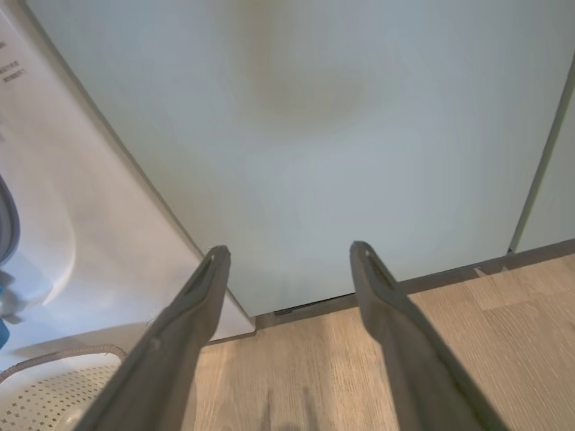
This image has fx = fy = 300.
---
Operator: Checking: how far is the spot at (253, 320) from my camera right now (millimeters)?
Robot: 522 mm
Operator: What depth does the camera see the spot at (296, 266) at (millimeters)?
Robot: 409 mm
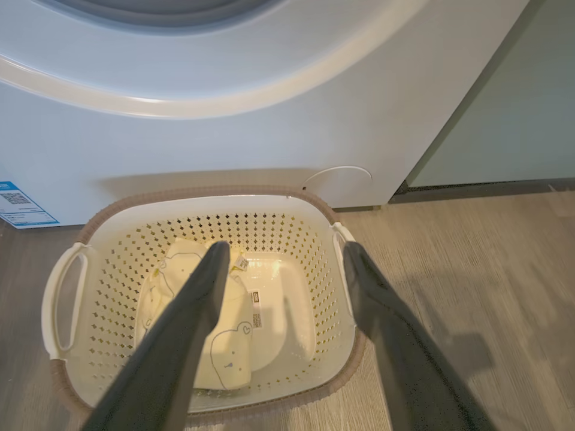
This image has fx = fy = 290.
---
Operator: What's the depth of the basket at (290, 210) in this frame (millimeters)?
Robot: 383 mm
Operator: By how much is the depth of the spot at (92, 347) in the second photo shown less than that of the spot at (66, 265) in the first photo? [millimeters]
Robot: 66 mm
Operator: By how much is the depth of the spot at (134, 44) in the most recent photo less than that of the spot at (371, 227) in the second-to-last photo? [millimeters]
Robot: 129 mm
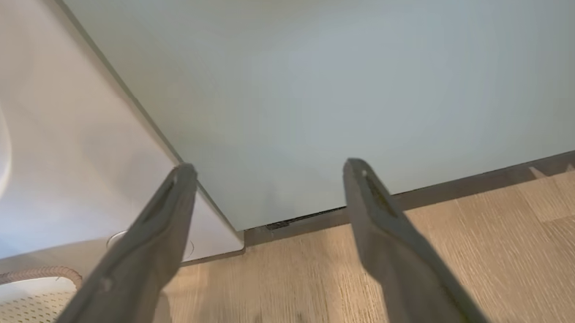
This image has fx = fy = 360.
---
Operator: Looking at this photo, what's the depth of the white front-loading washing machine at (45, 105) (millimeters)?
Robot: 281 mm
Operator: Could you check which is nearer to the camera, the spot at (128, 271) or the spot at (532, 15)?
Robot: the spot at (128, 271)
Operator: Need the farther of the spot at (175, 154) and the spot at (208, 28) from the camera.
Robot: the spot at (175, 154)
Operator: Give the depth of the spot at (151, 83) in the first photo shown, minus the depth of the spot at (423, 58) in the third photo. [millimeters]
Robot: -60 mm
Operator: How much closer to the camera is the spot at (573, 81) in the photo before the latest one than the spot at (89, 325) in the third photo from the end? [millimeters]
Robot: 158 mm
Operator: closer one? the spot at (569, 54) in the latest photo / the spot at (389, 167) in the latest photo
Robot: the spot at (569, 54) in the latest photo
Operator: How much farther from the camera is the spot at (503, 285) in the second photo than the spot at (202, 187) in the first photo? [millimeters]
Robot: 190 mm
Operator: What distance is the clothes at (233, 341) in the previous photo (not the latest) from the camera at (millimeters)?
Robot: 341 mm
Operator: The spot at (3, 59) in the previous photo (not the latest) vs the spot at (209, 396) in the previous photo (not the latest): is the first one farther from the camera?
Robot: no
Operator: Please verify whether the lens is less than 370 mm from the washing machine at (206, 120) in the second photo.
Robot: yes
